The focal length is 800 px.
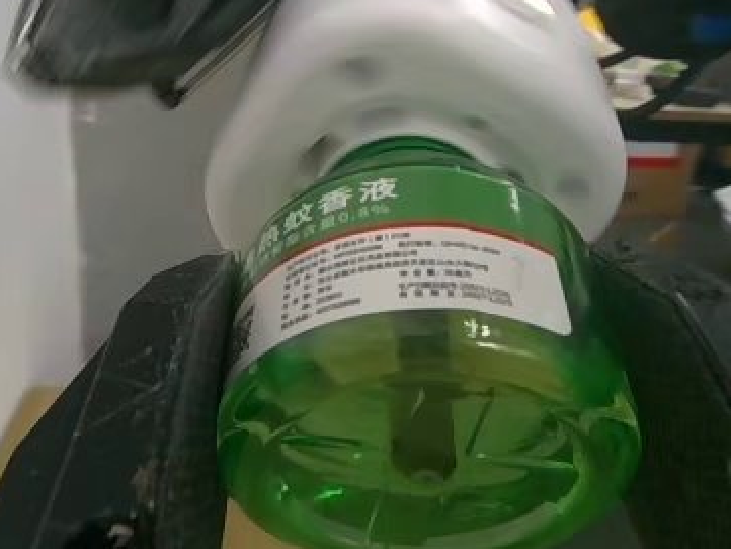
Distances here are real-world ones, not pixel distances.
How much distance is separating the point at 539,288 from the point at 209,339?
1.23 inches

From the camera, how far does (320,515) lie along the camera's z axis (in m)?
0.082

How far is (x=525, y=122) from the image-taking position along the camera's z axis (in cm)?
9.7

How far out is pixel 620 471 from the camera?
0.255 ft

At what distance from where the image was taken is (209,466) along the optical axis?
75 mm

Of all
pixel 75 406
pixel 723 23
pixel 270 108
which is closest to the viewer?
pixel 75 406

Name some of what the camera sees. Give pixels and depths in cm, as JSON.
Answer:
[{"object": "green liquid bottle", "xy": [422, 379], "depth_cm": 6.8}]

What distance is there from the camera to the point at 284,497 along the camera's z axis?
3.14 inches

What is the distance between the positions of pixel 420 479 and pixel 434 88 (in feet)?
0.148

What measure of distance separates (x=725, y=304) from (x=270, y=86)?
5.4cm

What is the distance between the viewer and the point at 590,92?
0.099m

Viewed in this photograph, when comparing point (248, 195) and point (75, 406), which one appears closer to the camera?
point (75, 406)

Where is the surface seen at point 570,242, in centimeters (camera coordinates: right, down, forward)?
(2.1, -0.3, 8.2)

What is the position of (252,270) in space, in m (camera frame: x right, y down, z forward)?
(-0.012, -0.001, 0.083)

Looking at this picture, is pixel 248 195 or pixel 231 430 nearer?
pixel 231 430

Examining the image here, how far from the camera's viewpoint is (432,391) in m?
0.070

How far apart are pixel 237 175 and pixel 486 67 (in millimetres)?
32

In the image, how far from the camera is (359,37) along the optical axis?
91 millimetres
